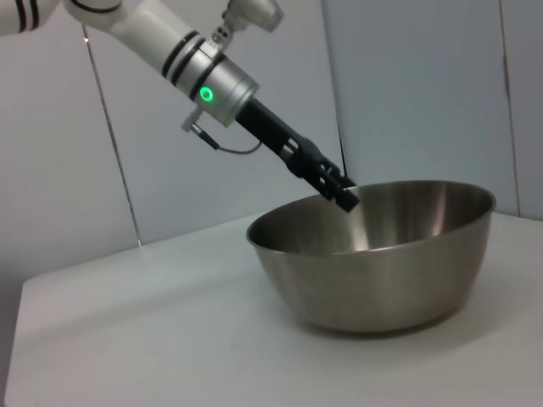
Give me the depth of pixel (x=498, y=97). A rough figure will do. 63 centimeters
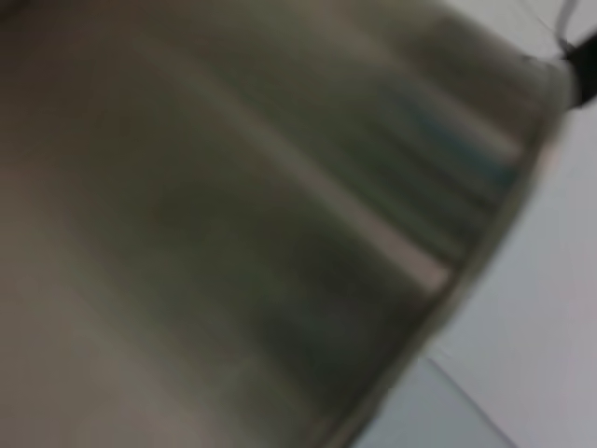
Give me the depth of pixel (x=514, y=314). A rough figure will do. 75 centimeters
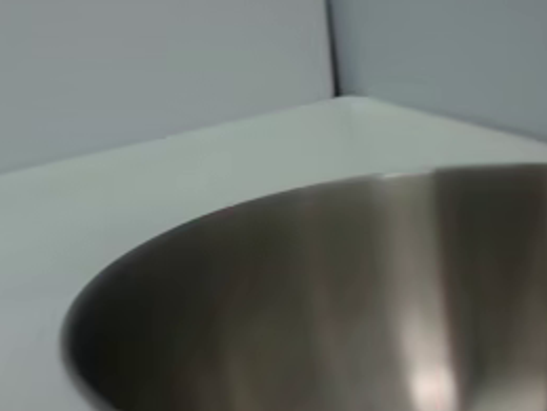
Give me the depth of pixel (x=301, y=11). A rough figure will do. 98 centimeters
